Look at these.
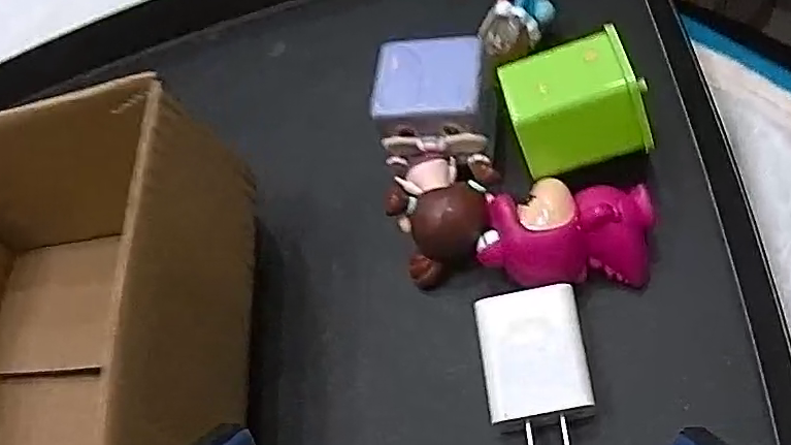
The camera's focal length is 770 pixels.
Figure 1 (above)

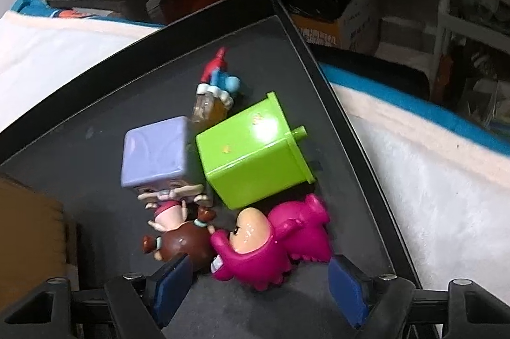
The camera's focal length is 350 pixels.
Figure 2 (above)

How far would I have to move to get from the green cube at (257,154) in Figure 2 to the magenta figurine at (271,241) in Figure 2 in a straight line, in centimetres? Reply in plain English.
The distance of the green cube at (257,154) in Figure 2 from the magenta figurine at (271,241) in Figure 2 is about 4.2 centimeters.
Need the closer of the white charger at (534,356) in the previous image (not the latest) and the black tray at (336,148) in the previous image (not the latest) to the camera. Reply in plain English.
Measured from the camera, the closer of the white charger at (534,356) in the previous image (not the latest) and the black tray at (336,148) in the previous image (not the latest) is the white charger.
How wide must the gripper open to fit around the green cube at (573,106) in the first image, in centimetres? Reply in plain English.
The green cube at (573,106) in the first image has a width of 5.0 centimeters.
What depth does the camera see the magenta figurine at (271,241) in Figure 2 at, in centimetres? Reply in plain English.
The range from the camera to the magenta figurine at (271,241) in Figure 2 is 16.2 centimeters.
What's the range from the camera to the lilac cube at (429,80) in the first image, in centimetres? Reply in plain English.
The camera is separated from the lilac cube at (429,80) in the first image by 28.8 centimeters.
